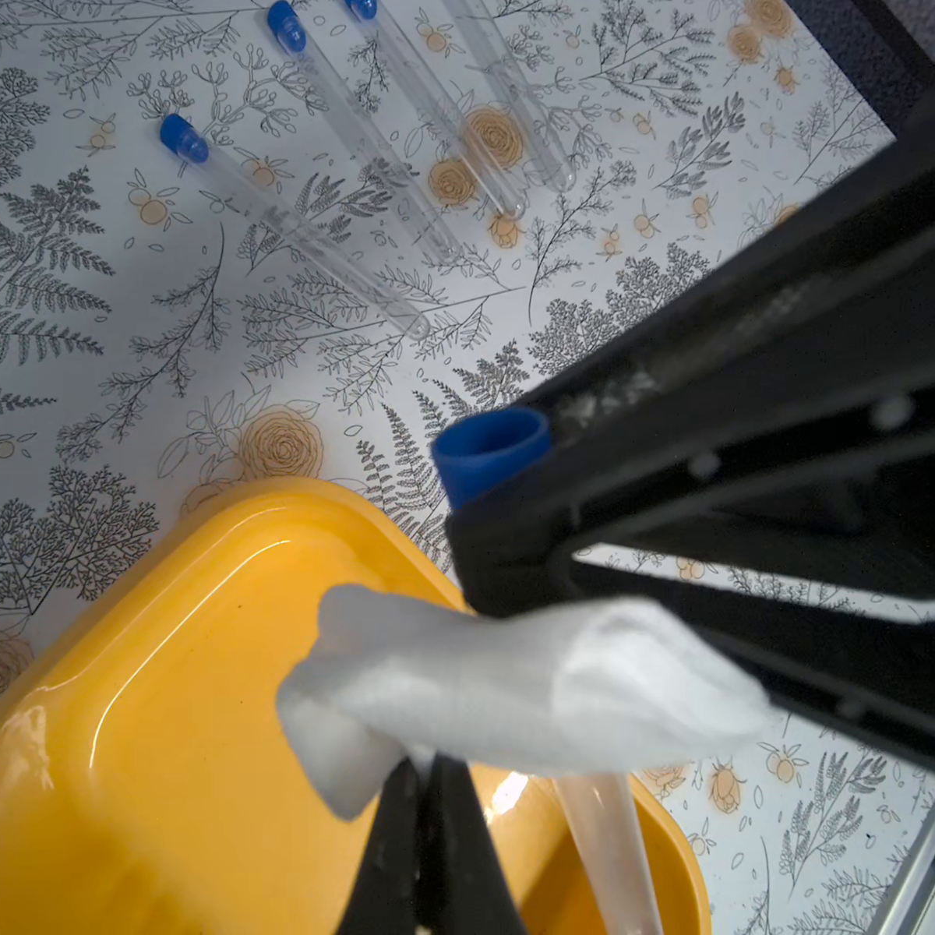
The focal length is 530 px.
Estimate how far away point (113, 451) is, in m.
0.239
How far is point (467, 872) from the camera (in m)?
0.066
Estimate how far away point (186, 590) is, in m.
0.227
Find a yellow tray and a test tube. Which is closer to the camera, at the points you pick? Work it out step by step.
Yellow tray: at (139, 813), depth ≈ 21.3 cm
Test tube: at (243, 196), depth ≈ 27.3 cm
Compare the depths: 21.3 < 27.3
Closer to the camera: yellow tray
